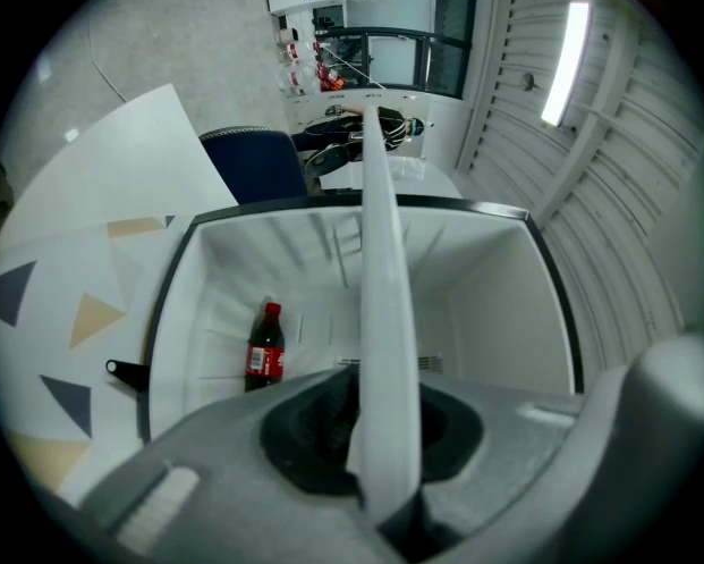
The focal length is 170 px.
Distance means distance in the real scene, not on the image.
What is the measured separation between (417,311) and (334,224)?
256 millimetres

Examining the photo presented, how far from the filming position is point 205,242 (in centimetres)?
19.2

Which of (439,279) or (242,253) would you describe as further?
(439,279)

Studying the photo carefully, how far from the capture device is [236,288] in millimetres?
262

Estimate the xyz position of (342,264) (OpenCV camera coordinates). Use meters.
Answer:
(-0.014, -0.026, 0.262)

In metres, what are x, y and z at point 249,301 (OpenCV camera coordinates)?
(-0.192, 0.036, 0.295)

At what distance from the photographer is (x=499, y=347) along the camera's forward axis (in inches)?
7.54

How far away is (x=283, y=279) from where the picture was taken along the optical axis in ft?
0.98

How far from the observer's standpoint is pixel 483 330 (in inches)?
9.08

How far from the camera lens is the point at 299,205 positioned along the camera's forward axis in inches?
7.00

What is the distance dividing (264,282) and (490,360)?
16.10 inches

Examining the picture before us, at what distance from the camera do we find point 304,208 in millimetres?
176

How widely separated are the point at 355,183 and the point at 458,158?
206.1cm

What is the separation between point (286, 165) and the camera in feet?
1.63

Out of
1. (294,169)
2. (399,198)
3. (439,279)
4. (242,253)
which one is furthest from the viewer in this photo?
(294,169)

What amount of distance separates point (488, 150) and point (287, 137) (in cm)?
326.6

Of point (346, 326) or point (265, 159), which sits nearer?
point (346, 326)

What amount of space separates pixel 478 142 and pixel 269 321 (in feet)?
12.62

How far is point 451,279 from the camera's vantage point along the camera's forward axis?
11.48 inches

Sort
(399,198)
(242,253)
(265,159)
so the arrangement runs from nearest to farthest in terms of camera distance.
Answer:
(399,198) < (242,253) < (265,159)

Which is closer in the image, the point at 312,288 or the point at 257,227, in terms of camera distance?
the point at 257,227

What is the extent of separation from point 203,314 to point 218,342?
0.05 metres

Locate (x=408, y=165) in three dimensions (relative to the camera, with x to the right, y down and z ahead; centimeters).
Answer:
(93.3, -195.3, 244.1)
